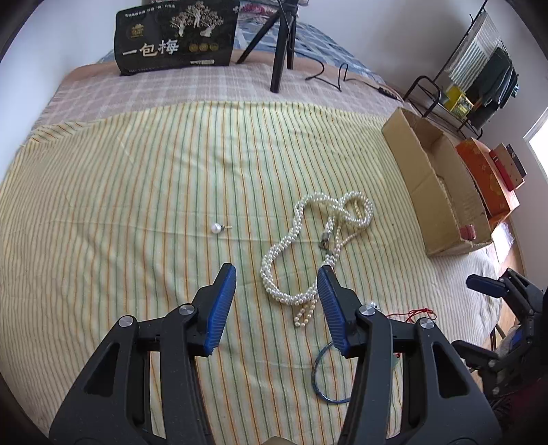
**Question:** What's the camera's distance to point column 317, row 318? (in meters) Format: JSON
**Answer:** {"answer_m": 0.163}

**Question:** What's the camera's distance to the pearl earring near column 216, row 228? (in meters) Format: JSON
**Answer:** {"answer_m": 0.173}

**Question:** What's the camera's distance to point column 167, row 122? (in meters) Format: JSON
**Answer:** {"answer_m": 0.219}

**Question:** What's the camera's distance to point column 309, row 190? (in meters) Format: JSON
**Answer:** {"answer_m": 0.219}

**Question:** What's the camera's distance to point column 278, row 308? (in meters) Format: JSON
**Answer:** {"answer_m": 0.160}

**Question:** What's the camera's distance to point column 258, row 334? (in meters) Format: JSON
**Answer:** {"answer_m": 0.146}

